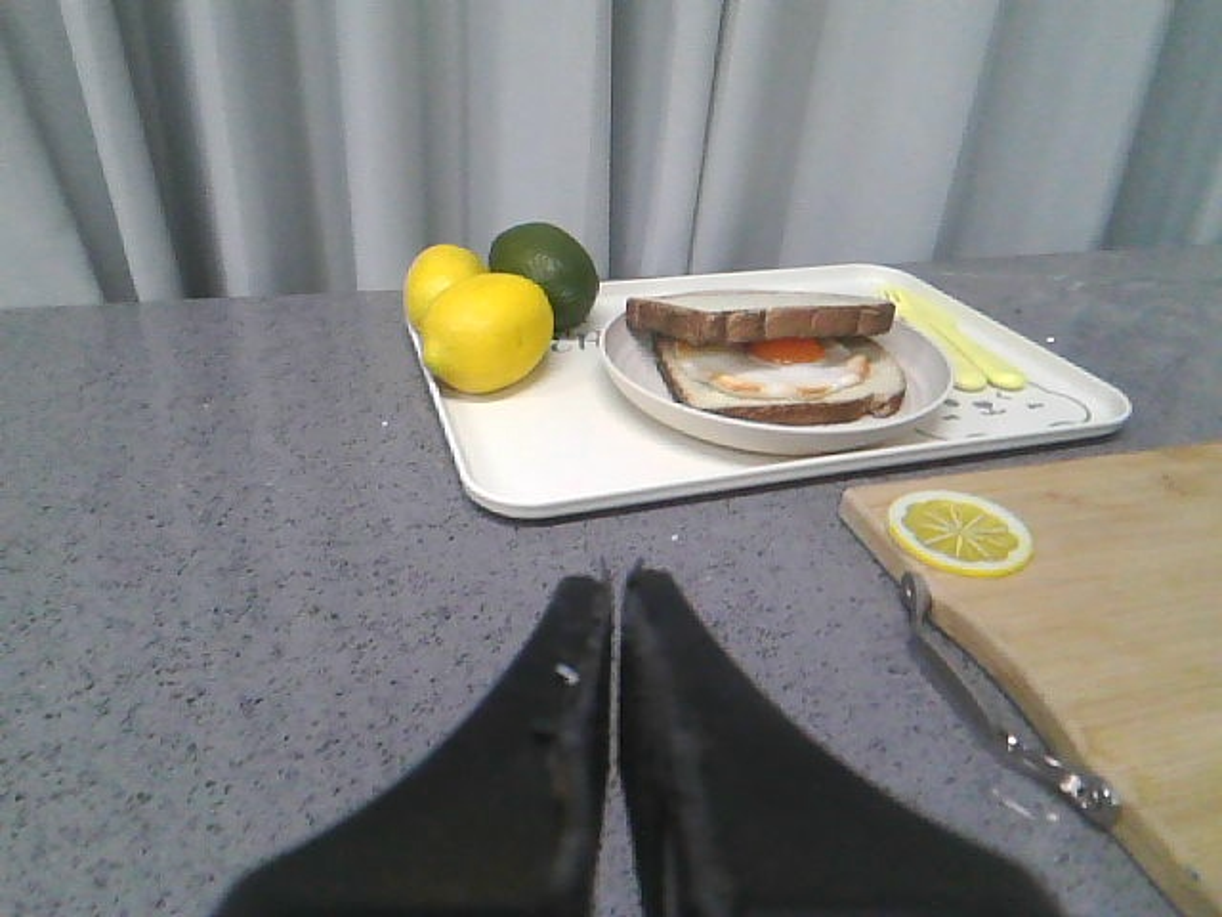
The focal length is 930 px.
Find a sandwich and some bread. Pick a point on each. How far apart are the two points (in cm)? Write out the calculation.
Sandwich: pixel (791, 358), depth ≈ 51.4 cm
Bread: pixel (711, 316), depth ≈ 47.4 cm
Difference in the image plane ≈ 5.2 cm
Depth difference = 51.4 - 47.4 = 4.0 cm
Total distance = √(difference in the image plane² + depth difference²) = √(5.2² + 4.0²) = 6.6 cm
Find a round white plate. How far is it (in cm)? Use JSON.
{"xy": [860, 434], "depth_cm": 45.4}
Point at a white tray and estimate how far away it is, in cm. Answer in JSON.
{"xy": [548, 447], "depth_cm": 47.7}
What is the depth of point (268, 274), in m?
0.669
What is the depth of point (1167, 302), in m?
0.705
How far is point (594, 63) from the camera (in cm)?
63.8
